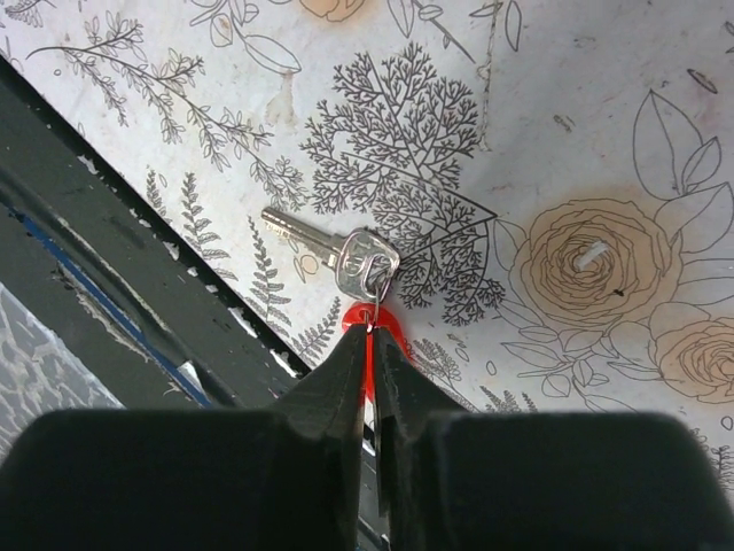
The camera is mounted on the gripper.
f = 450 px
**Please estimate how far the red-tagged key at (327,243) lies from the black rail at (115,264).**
Around 117 mm.

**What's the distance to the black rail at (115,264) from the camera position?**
Maybe 206 mm.

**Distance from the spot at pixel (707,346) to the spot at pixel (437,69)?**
Straight line: 102 mm.

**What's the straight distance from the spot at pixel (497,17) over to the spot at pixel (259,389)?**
I'd say 167 mm.

